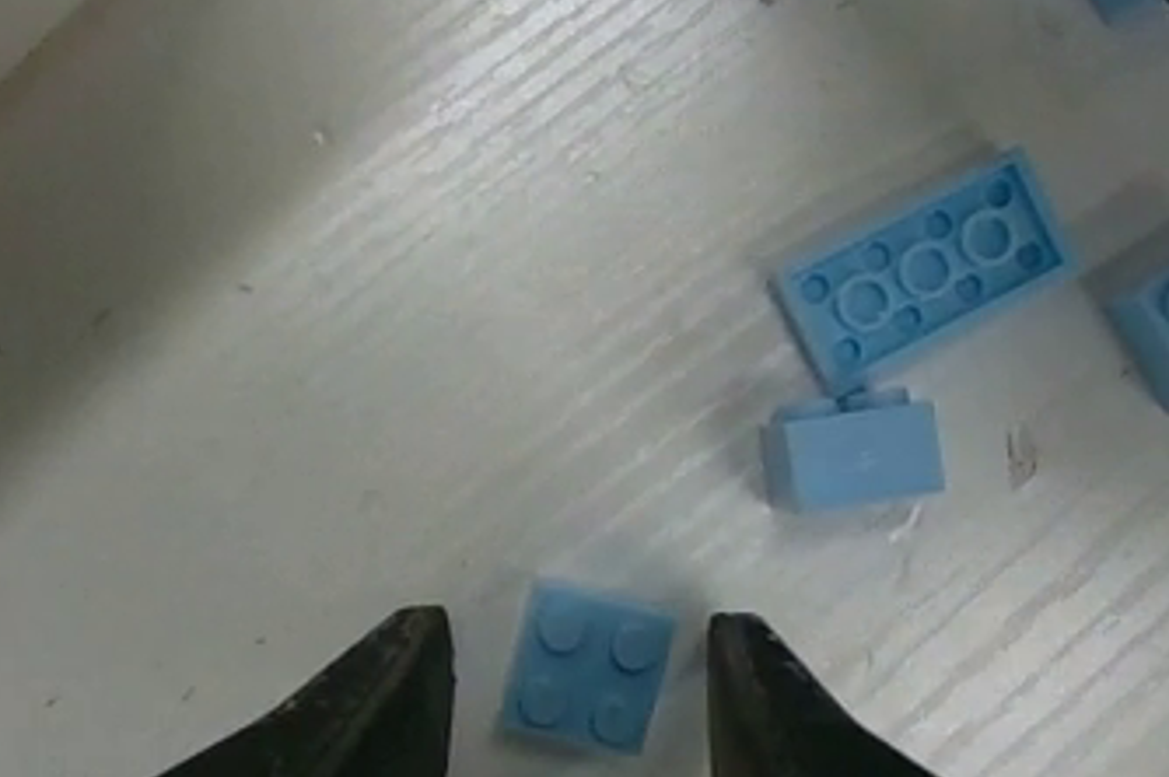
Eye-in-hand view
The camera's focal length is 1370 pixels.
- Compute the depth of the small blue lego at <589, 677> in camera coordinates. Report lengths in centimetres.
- 15 centimetres, roughly.
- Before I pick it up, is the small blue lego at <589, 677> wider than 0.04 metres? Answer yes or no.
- No.
